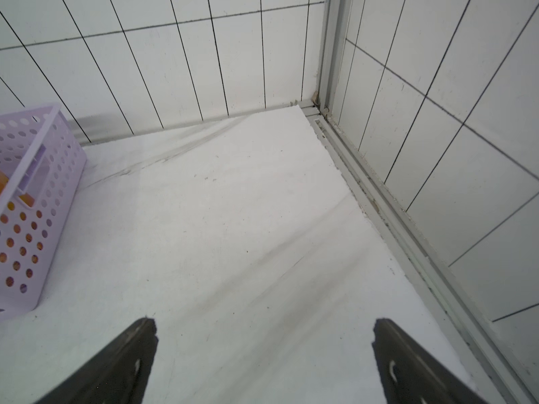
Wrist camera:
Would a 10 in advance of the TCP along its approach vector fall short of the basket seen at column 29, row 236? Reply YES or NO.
NO.
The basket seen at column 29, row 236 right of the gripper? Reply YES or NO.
NO.
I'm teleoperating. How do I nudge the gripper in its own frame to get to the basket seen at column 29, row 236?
Left by 9.5 in / down by 1.8 in / forward by 5.0 in.
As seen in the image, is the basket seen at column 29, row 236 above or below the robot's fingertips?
Above.
